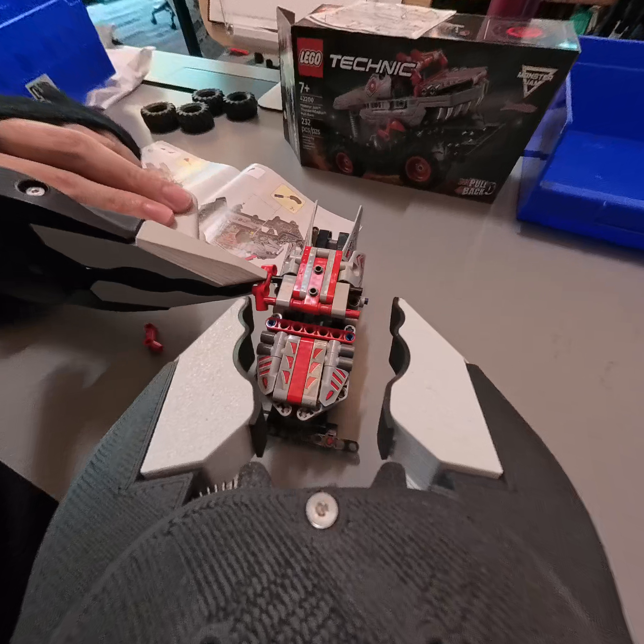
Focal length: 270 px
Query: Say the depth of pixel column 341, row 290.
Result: Around 16.1 cm.
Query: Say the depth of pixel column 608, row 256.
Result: Around 28.9 cm.
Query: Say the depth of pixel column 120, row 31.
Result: Around 311.4 cm.
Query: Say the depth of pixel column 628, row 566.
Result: Around 15.9 cm.
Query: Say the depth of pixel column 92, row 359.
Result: Around 23.5 cm.
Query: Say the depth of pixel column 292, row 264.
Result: Around 16.8 cm.
